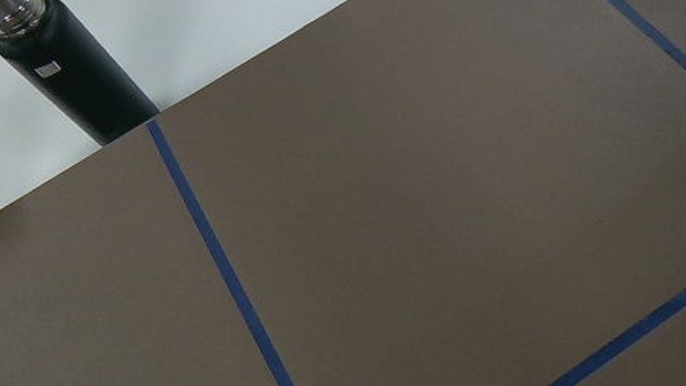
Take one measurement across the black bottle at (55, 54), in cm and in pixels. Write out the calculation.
Real size ≈ 6.6 cm
Opposite edges: (29, 81), (83, 27)
Size in the image = √((83 − 29)² + (81 − 27)²) = 76 px
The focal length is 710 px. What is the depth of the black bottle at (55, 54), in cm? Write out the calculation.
Depth = focal length × real size ÷ size in the image = 710 × 6.6 ÷ 76 = 61.7 cm
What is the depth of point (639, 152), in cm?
55.2
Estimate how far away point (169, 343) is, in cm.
54.4
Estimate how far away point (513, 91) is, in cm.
59.8
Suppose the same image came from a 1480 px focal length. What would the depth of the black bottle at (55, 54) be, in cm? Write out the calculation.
Depth = focal length × real size ÷ size in the image = 1480 × 6.6 ÷ 76 = 128.5 cm
